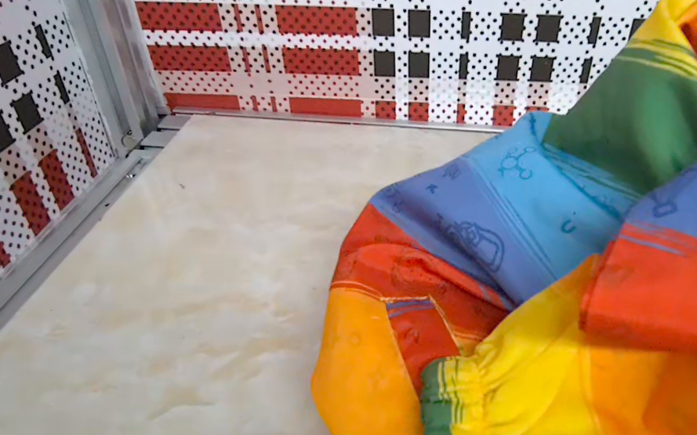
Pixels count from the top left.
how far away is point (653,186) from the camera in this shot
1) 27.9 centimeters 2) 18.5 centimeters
2
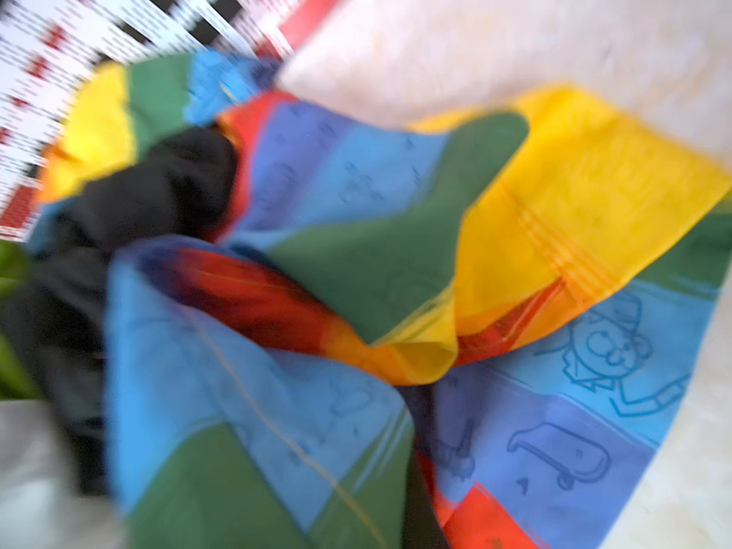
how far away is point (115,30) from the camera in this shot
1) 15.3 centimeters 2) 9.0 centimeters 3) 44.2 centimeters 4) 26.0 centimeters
4
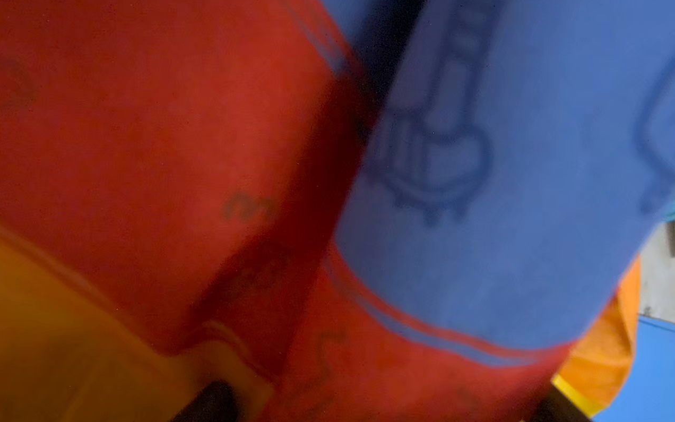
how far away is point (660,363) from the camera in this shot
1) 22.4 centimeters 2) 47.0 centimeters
1
